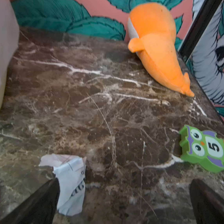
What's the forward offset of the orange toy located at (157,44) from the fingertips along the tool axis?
22.0 cm

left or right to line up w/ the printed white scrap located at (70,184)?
left

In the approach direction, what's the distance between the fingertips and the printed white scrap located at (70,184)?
2.7 cm

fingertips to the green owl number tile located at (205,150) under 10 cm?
no

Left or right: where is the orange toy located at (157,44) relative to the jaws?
right

